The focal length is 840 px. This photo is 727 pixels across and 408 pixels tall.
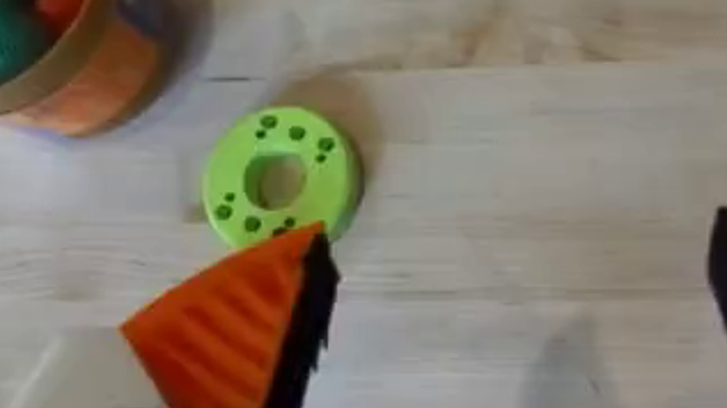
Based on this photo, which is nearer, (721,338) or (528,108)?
(721,338)

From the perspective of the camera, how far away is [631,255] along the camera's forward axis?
0.44 m

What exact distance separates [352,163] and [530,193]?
4.04 inches

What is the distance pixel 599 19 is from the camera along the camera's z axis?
0.47 metres

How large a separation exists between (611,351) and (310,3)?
28.1cm

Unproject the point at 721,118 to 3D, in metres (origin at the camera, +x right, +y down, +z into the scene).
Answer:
(0.197, -0.048, 0.439)

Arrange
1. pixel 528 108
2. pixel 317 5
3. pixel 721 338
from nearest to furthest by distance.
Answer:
pixel 721 338 < pixel 528 108 < pixel 317 5

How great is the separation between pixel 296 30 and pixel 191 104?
7.9 cm

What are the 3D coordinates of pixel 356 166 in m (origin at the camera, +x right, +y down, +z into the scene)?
(-0.003, -0.022, 0.490)

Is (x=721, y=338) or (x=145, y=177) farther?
(x=145, y=177)

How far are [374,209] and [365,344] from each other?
0.253ft

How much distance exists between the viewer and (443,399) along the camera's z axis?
447 millimetres

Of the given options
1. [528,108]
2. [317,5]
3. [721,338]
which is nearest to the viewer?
[721,338]

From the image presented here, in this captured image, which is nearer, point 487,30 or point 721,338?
point 721,338

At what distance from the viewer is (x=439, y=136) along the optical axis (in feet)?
1.60

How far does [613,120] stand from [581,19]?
0.216 feet

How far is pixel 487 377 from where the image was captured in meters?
0.44

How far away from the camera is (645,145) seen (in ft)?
1.47

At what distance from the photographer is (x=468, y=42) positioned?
496 mm

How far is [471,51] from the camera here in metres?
0.49

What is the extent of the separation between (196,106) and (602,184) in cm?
25.3

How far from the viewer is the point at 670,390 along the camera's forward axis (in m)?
0.41

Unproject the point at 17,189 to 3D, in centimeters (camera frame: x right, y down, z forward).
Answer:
(-21.0, -0.9, 56.2)
